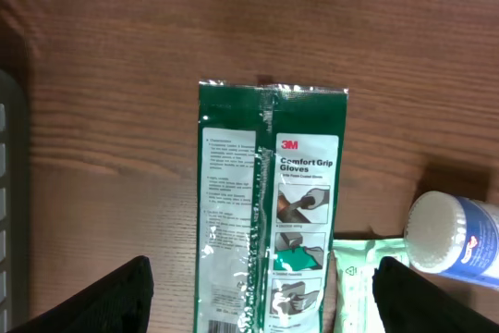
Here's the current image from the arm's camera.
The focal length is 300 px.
left or right: which way does the packet at pixel [272, 126] go to reach the can at pixel [477, 240]?
right
With respect to the picture, does the packet at pixel [272, 126] head down or up to reach the can at pixel [477, 240]?
down
Would going 400mm forward leave the gripper's fingertips short of the packet at pixel [272, 126]?
no
